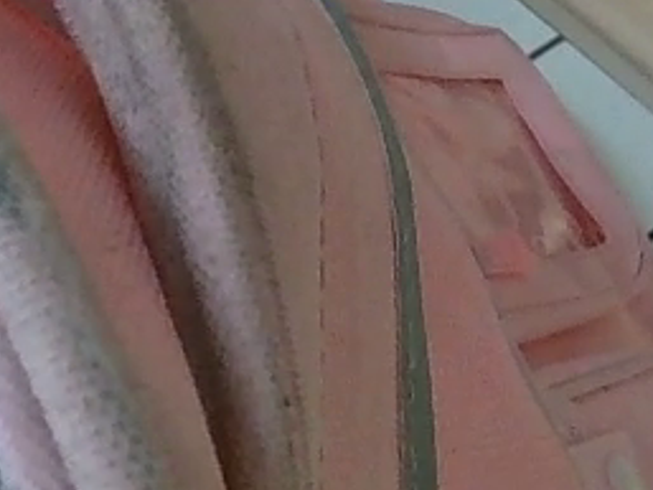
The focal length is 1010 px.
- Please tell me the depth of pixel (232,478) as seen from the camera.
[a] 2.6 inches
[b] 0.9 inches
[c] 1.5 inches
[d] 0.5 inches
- [a]
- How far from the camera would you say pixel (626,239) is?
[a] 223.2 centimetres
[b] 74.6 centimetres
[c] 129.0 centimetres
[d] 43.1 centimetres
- [d]
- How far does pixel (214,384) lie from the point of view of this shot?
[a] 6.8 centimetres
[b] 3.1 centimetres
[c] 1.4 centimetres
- [a]
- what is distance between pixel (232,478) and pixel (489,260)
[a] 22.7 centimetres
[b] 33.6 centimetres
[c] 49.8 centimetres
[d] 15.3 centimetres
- [b]
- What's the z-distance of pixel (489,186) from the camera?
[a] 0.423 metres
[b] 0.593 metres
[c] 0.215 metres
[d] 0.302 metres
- [a]
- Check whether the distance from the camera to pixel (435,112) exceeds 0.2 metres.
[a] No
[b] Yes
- [b]
